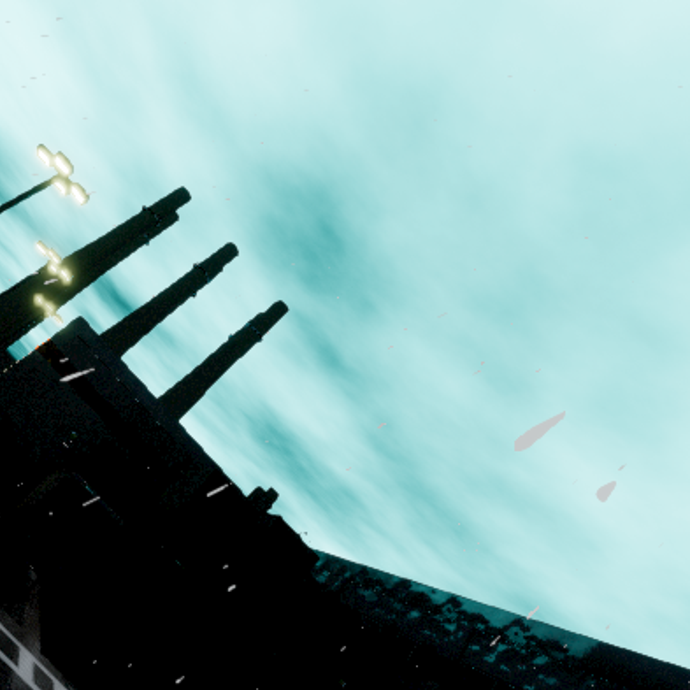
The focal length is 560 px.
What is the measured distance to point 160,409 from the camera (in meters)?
41.2

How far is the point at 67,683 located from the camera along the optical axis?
63.4 ft

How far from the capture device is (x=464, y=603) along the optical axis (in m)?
25.7

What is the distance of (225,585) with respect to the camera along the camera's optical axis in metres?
22.0

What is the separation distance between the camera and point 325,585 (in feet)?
117

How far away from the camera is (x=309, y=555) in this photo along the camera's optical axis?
25.3 metres

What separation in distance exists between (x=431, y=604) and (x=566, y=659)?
7817 millimetres

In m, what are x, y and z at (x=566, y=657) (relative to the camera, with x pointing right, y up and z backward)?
(7.42, -10.14, -20.33)

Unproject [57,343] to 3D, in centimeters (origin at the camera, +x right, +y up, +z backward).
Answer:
(-1945, 51, -3878)

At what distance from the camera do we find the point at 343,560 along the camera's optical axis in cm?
3579

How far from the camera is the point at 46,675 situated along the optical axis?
1796 centimetres

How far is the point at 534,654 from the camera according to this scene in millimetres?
21604

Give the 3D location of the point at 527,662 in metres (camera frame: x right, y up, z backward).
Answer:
(6.49, -10.91, -21.55)
